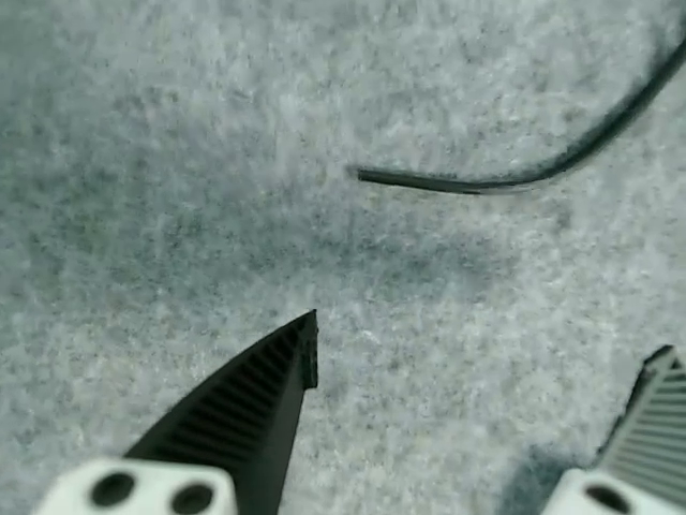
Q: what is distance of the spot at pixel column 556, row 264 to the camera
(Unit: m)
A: 0.142
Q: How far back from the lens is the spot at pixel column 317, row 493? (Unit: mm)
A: 159
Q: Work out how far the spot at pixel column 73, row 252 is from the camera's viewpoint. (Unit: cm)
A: 15.1
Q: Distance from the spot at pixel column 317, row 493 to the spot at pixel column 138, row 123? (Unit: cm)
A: 12.8
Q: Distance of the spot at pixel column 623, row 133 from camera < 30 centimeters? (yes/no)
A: yes
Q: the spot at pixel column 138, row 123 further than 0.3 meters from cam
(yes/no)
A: no
